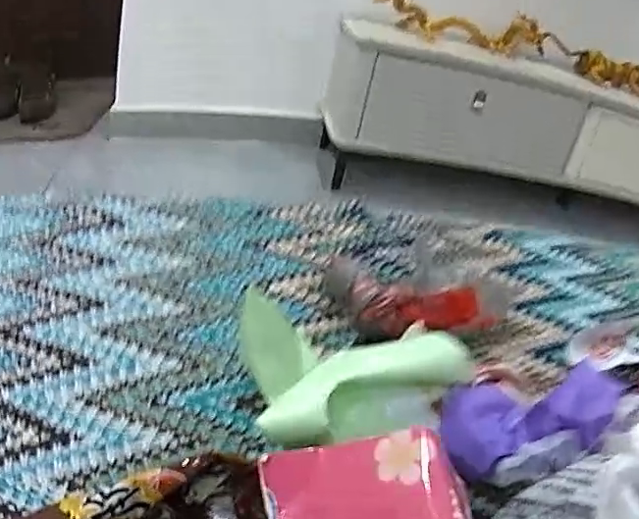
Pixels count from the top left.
more remote of the surface at (427, 189) and the surface at (26, 494) - The surface at (427, 189).
camera-to-surface at (544, 472) distance - 0.6 ft.
the surface at (578, 179) distance to camera - 5.1 ft.
camera depth of the surface at (289, 113) - 5.5 ft.
camera depth of the surface at (308, 26) - 5.0 ft.
